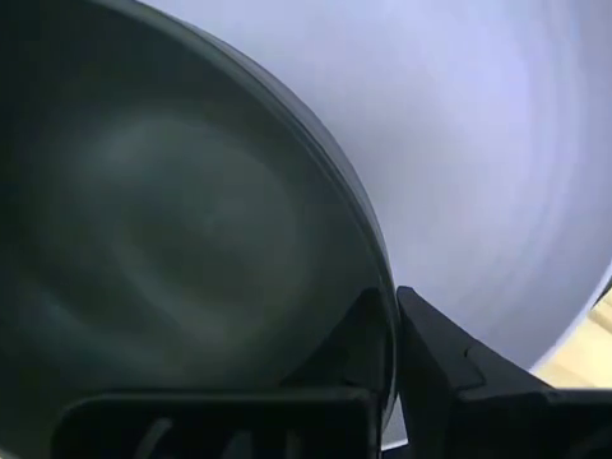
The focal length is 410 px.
The camera is separated from the bowl at pixel 129,255 by 14.9cm.
The bowl at pixel 129,255 lies at a distance from the spot at 330,114 of about 8.9cm.
The range from the camera to the spot at 524,287 is 15.0cm.
Of the spot at 346,267 and the spot at 490,162, the more remote from the camera is the spot at 490,162.
The camera is separated from the spot at 131,101 by 12.8cm.
Measured from the camera, the spot at 87,381 is 14.5cm away.
By my estimate, the spot at 295,31 is 15.3cm from the camera.
